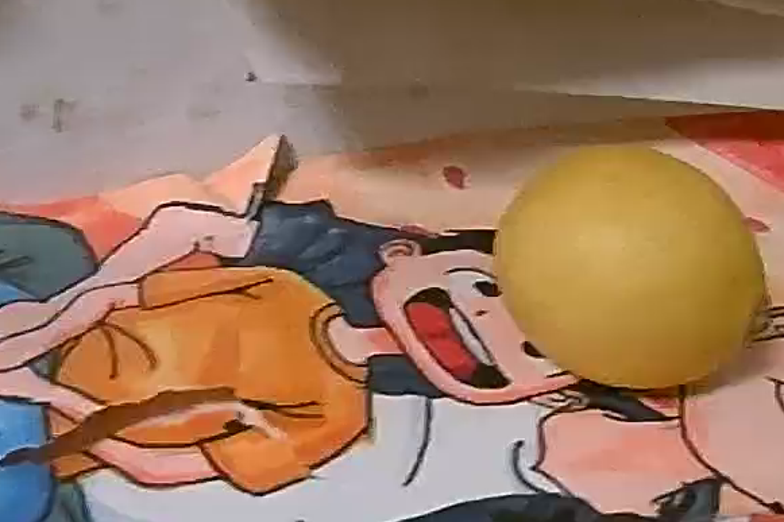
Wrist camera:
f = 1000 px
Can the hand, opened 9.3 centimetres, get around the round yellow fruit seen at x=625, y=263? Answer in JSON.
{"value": true}
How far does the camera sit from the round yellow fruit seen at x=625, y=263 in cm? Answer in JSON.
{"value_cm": 21.0}
